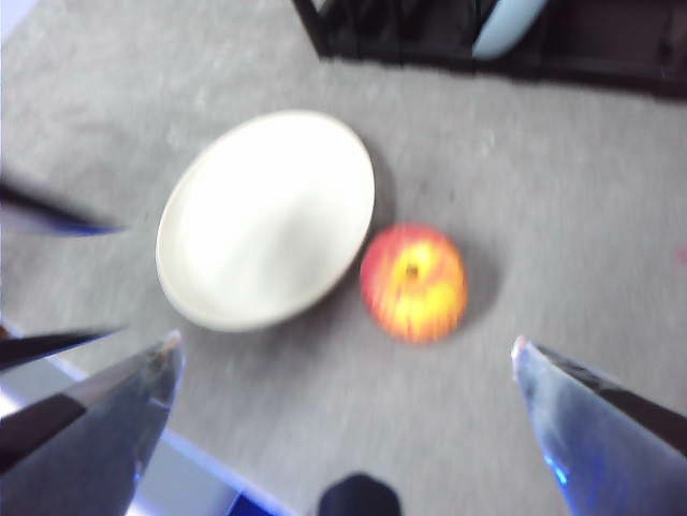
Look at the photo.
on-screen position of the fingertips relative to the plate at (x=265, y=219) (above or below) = below
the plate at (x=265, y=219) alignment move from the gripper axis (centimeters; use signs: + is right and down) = -8, 5
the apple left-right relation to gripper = right
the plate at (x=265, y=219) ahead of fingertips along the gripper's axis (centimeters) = 30
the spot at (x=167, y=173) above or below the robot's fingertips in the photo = above
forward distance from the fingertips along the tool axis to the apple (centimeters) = 16
